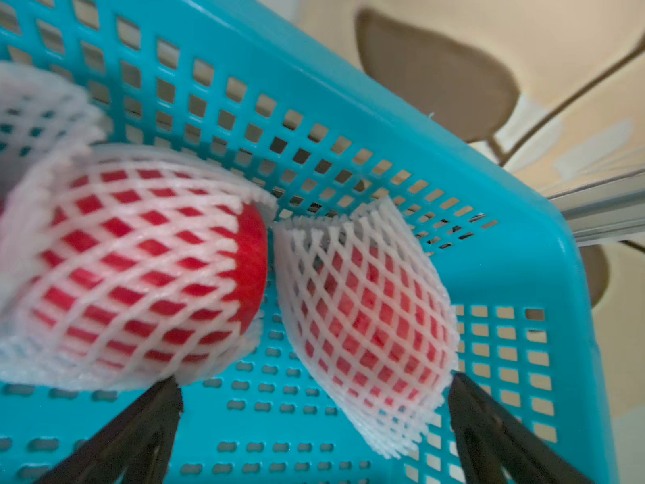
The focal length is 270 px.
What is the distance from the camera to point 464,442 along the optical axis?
0.305 ft

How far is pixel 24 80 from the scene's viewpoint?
0.074m

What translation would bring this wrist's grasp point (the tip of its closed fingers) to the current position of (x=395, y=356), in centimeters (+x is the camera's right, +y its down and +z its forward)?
(3.4, -0.4, 2.0)

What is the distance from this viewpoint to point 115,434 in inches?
2.65

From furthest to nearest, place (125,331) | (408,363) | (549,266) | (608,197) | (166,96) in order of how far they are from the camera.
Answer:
1. (608,197)
2. (549,266)
3. (408,363)
4. (166,96)
5. (125,331)

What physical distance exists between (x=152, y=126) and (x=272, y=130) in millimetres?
50

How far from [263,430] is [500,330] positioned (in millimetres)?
153

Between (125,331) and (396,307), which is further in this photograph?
(396,307)

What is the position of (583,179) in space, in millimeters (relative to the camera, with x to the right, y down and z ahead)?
(193, -43, 209)

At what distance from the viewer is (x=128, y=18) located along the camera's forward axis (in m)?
0.073

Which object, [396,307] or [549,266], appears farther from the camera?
[549,266]

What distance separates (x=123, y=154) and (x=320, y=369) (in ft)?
0.359

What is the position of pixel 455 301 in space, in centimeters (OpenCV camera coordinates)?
(9.1, 3.8, 19.0)

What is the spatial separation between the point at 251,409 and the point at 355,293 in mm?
96

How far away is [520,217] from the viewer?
146mm

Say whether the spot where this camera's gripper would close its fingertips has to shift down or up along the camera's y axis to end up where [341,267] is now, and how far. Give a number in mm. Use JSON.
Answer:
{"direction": "up", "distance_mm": 39}

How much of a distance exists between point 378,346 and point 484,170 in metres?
0.085

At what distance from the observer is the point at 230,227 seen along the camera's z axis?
0.303 feet

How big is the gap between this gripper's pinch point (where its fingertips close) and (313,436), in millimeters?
96

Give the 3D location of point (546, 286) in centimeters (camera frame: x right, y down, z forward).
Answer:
(11.9, 2.2, 15.1)

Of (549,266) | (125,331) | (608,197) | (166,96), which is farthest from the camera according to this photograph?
(608,197)

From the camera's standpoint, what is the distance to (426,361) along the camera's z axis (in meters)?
0.120

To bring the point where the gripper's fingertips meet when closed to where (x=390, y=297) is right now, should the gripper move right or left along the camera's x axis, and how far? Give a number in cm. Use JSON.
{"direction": "right", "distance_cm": 3.3}

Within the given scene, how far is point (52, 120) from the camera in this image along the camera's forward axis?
8.2 cm

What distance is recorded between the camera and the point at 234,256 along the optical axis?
0.300ft

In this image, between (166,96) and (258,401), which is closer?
(166,96)
